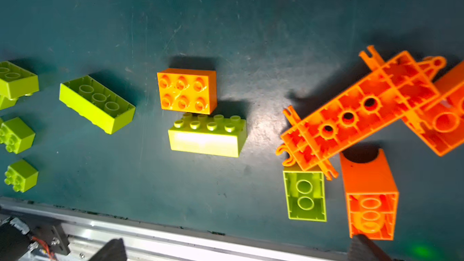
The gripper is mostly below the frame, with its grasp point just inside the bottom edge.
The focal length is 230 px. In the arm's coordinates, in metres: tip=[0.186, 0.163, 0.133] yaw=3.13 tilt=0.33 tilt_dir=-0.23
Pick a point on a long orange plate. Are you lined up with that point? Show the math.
Long orange plate: pixel (360, 111)
Where the gripper would land: (270, 124)
Gap right in the image ≈ 0.064 m
Gap up in the image ≈ 0.025 m
Image right, in the arm's axes = (cos(yaw), sin(yaw)) = (cos(3.13), sin(3.13)) = (-1.000, 0.012)
Image up, in the arm's axes = (-sin(yaw), cos(yaw)) = (-0.012, -1.000)
Move = gap right · image right + gap up · image up = 0.064 · (-1.000, 0.012) + 0.025 · (-0.012, -1.000) = (-0.064, -0.024) m
Goal = tip + move = (0.186, 0.163) + (-0.064, -0.024) = (0.122, 0.139) m
Length of the move = √((-0.064)² + (-0.024)²) = 0.068 m
Lined up (within 0.02 m)? 0.068 ≥ 0.02, so no
